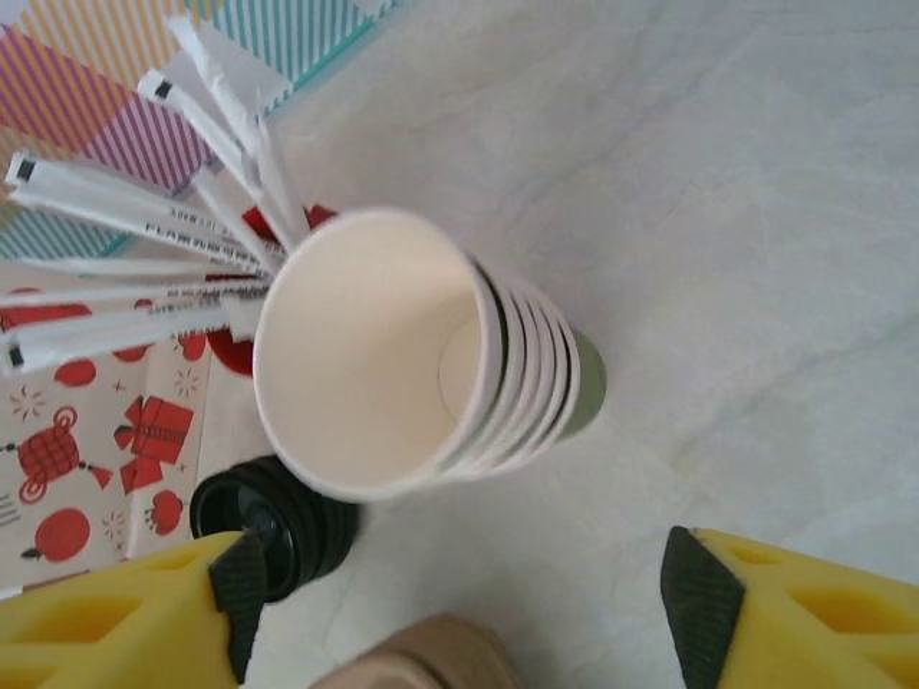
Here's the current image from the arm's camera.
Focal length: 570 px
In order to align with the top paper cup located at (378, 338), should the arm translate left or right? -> left
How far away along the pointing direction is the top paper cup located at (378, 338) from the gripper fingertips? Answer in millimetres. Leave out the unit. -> 137
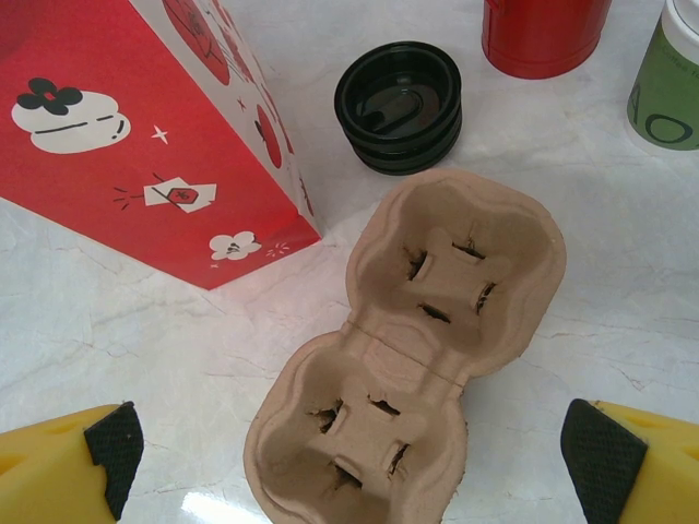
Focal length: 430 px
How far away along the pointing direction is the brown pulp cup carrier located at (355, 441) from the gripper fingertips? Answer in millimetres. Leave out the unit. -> 113
